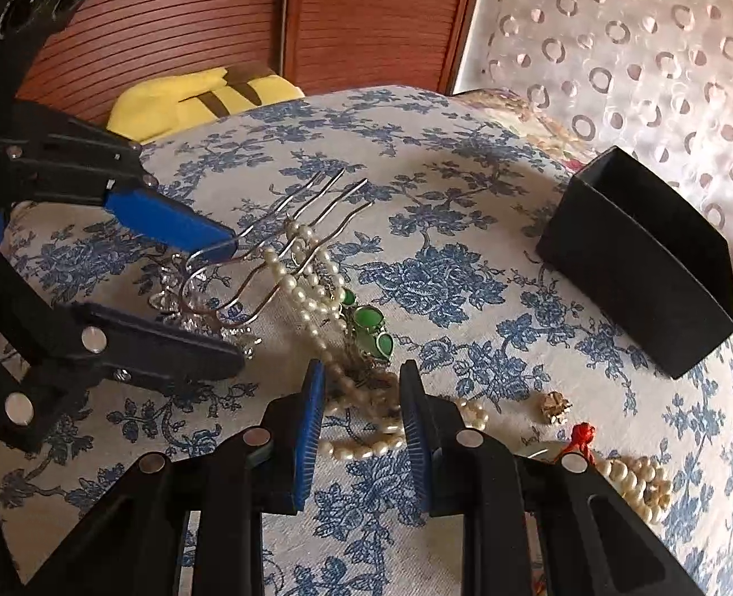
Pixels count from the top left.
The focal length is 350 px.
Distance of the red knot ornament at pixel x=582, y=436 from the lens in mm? The depth is 104 mm.
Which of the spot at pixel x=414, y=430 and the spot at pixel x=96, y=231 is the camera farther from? The spot at pixel x=96, y=231 lies farther out.
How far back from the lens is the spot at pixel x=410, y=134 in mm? 272 mm.
